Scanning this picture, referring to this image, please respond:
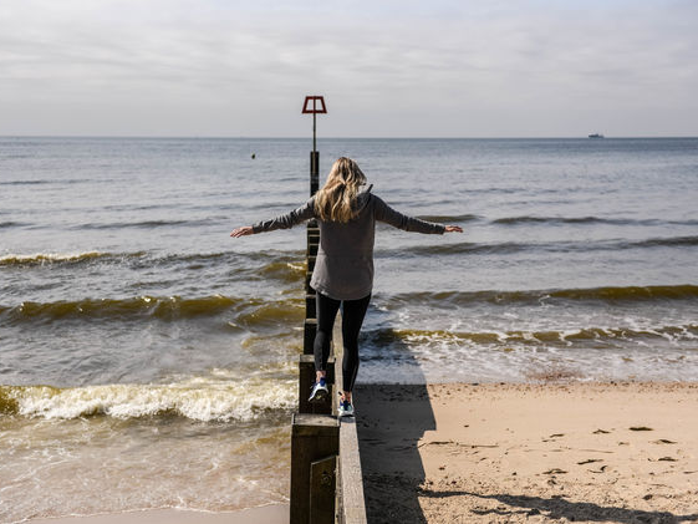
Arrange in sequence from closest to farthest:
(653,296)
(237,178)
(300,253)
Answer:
(653,296) < (300,253) < (237,178)

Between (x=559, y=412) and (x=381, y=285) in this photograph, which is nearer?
(x=559, y=412)

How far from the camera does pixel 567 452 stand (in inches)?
238

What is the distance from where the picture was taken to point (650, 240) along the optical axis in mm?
19755

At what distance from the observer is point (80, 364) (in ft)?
30.5

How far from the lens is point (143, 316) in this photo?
38.8 feet

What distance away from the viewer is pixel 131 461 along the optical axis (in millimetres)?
6352

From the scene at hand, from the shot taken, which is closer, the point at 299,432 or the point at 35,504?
the point at 299,432

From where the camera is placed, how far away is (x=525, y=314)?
11944mm

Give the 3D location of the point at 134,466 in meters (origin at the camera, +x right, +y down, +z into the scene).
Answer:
(-2.10, 2.00, 6.24)

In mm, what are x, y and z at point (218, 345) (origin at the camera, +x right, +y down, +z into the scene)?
(-2102, 1340, 10232)

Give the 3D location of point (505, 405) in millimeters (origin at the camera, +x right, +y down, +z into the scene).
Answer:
(1819, 1660, 7411)

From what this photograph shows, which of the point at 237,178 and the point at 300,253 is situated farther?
the point at 237,178

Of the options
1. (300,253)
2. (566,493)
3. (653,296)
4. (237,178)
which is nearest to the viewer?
(566,493)

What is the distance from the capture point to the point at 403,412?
718 centimetres

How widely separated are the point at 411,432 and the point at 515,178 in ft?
135

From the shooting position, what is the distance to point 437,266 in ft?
52.6

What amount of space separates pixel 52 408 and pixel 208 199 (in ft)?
79.8

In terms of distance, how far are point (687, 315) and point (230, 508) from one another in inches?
384

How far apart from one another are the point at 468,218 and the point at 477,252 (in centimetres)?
706

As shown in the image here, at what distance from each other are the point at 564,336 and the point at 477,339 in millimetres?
1491

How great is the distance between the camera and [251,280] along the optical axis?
14.7 metres

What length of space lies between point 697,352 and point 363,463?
6487 millimetres
